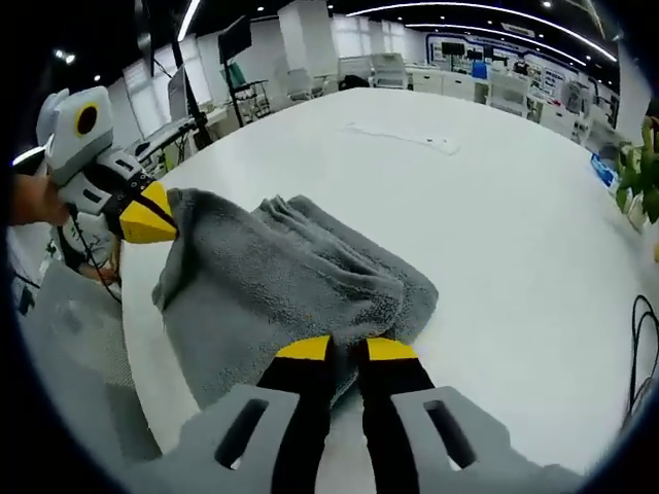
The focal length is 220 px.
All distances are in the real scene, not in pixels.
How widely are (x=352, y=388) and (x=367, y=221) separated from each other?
0.537 feet

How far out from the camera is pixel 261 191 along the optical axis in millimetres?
315

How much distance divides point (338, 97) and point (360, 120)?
1.512ft

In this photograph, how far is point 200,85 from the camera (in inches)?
111.23

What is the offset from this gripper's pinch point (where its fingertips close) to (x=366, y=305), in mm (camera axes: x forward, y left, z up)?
(-4, -4, 18)

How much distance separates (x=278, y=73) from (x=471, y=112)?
16.067 ft

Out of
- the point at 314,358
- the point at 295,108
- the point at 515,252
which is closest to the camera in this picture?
the point at 314,358

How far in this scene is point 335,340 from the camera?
0.361ft

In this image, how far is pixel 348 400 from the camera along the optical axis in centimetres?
11.9

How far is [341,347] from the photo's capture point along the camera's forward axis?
0.11m

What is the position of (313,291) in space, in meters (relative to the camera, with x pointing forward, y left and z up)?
(0.136, 0.017, -0.032)

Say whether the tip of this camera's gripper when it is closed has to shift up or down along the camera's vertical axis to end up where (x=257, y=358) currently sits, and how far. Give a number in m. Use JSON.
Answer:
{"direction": "down", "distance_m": 0.019}

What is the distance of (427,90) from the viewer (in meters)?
1.98

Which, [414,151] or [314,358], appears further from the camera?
[414,151]

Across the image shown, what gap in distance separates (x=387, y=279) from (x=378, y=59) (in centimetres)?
298.3

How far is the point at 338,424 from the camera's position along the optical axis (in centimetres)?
10.8

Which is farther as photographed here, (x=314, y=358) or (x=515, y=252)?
(x=515, y=252)

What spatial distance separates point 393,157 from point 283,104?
3.05 metres

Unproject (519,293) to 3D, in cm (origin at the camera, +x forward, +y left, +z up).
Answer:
(14.2, -15.9, -4.7)

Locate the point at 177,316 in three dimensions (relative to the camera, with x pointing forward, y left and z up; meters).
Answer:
(0.144, 0.143, -0.066)

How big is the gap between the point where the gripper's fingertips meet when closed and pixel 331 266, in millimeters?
45

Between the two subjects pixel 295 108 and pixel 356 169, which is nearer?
pixel 356 169

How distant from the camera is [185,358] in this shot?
4.80 inches

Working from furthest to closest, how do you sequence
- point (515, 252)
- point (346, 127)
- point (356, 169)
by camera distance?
point (346, 127) > point (356, 169) > point (515, 252)

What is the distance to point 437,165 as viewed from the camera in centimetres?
29.5

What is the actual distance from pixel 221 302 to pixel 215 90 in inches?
194.74

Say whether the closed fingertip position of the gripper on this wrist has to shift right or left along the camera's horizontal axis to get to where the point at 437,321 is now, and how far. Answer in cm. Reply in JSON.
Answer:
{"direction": "right", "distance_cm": 6.2}
